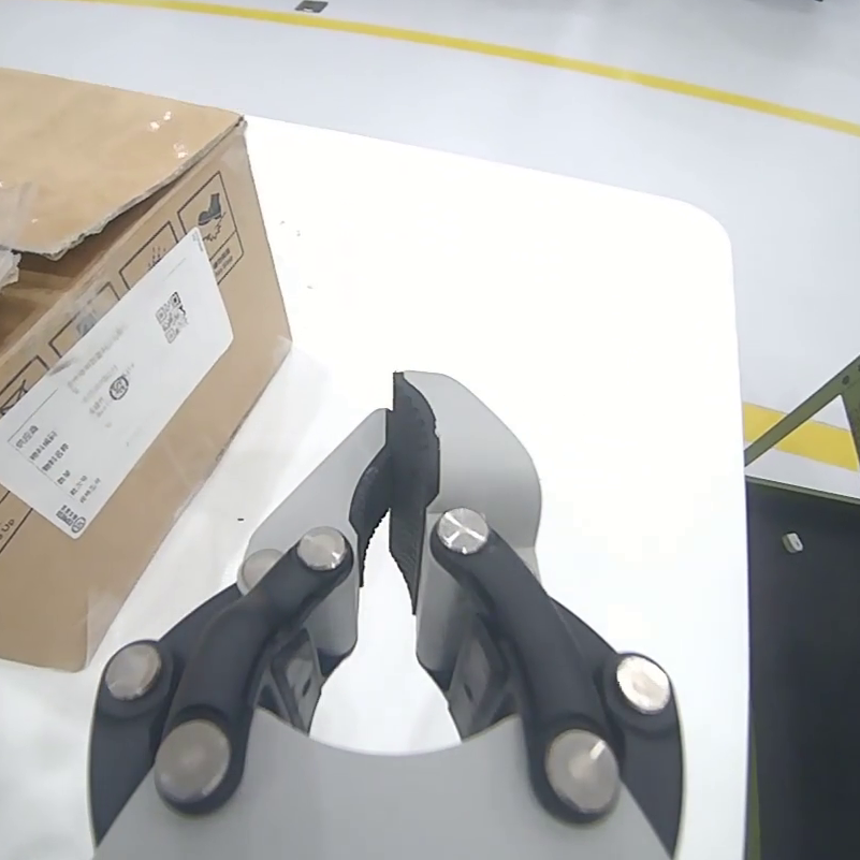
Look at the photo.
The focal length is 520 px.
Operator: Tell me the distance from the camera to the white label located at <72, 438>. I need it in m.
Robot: 0.201 m
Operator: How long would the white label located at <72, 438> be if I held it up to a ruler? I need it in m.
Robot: 0.125 m
